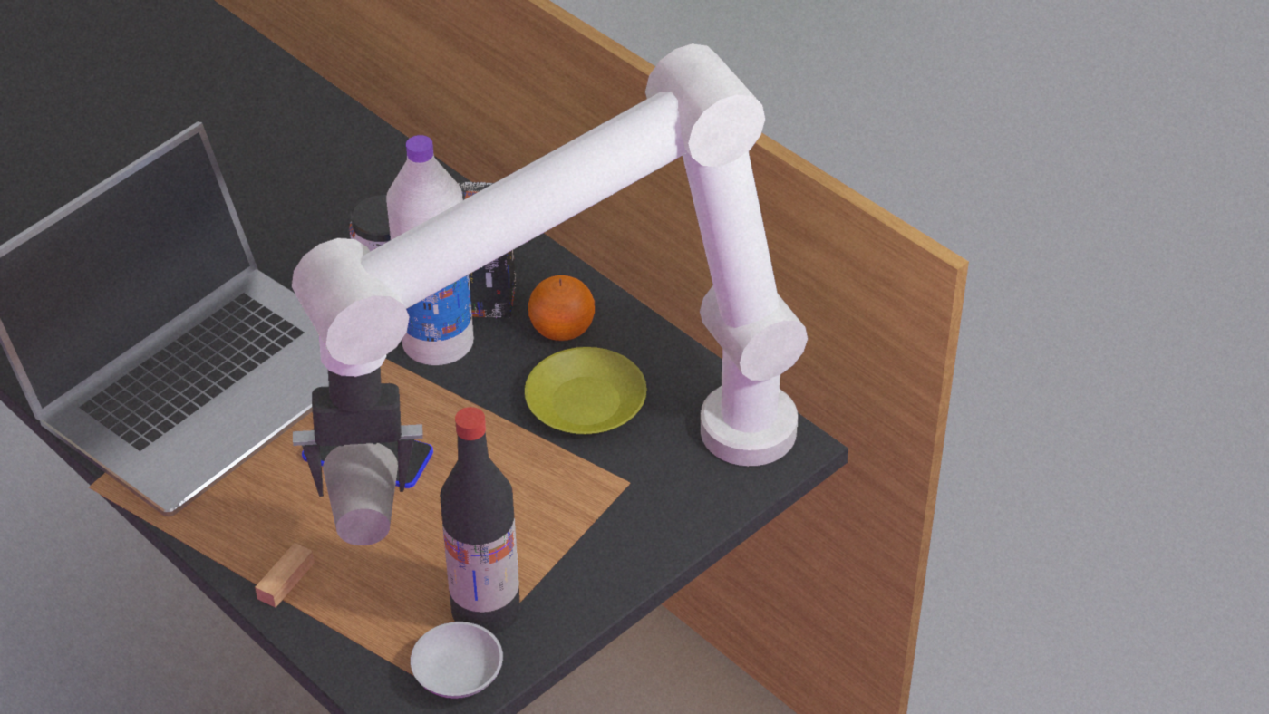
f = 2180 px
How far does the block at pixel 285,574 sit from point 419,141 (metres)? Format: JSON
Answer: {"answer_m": 0.51}
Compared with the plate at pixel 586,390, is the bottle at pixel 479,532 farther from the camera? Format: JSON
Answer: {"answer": false}
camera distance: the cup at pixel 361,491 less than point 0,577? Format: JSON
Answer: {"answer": true}
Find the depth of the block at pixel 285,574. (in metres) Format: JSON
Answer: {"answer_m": 2.41}
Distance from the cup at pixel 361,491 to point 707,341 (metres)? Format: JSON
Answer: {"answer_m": 0.80}
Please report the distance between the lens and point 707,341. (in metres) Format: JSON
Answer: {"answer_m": 2.98}
